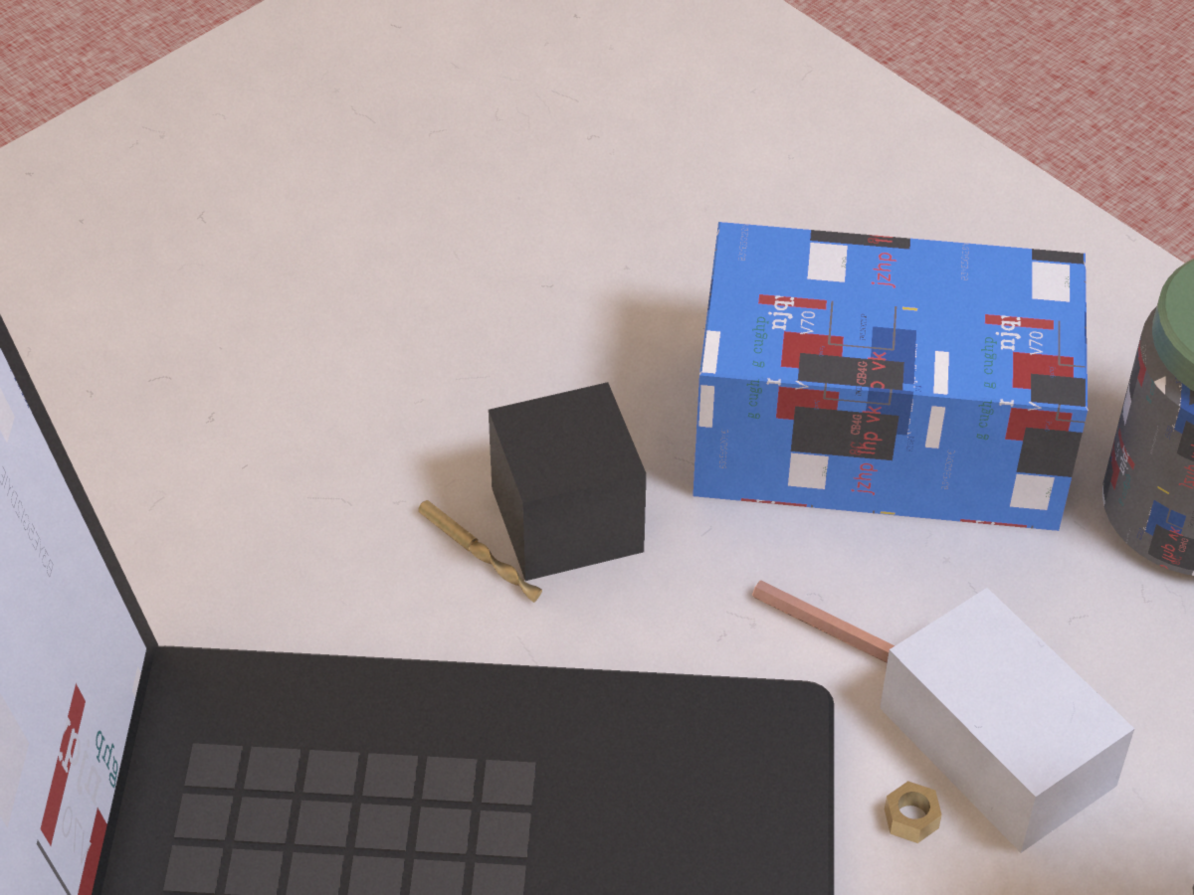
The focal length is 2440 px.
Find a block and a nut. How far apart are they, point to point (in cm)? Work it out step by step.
Block: pixel (1005, 718), depth ≈ 77.1 cm
Nut: pixel (916, 800), depth ≈ 78.6 cm
Gap across the image ≈ 3.8 cm
Depth gap = 78.6 − 77.1 = 1.5 cm
Total distance = √(gap across the image² + depth gap²) = √(3.8² + 1.5²) = 4.1 cm
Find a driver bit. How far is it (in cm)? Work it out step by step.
Pixel: (822, 621)
Edge pixels: (756, 587), (888, 653)
Apparent size = √((888 − 756)² + (653 − 587)²) = 148 px
Actual size ≈ 5.1 cm
Distance from the camera = focal length × actual size / apparent size = 2440 × 5.1 / 148 = 84.1 cm
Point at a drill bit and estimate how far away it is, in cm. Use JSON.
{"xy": [476, 548], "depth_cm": 85.2}
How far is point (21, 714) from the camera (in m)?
0.70
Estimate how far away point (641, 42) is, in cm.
103.1
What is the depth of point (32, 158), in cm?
98.4
